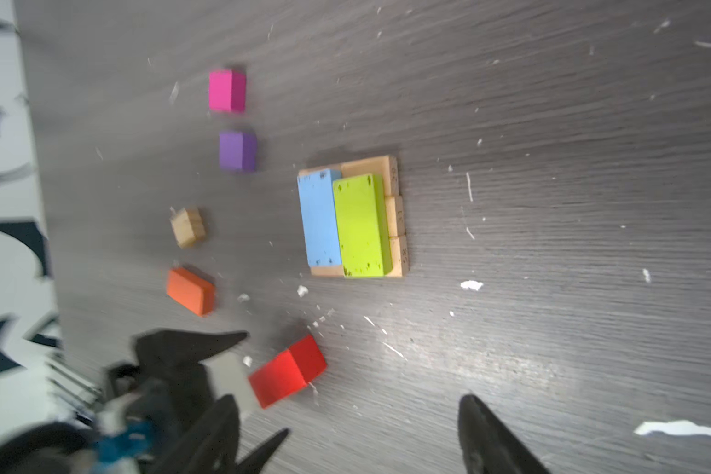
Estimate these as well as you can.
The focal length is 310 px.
Q1. Sweeping your eyes left to right across the picture, which one do you see second, the tan cube @ (x=188, y=227) or the blue block @ (x=314, y=185)?
A1. The blue block

Q2. Reading the photo row by row from the bottom, which of the red block @ (x=283, y=376) or the blue block @ (x=314, y=185) would you reach first?
A2. The red block

Q3. On the horizontal interval spanning the centers of the blue block @ (x=314, y=185) and the tan cube @ (x=188, y=227), which end, left or right, is the blue block @ (x=314, y=185) at?
A3. Right

Q4. To crop the blue block @ (x=314, y=185) out of the photo while keeping the red block @ (x=283, y=376), which edge should you trim from: top or bottom?
A4. Top

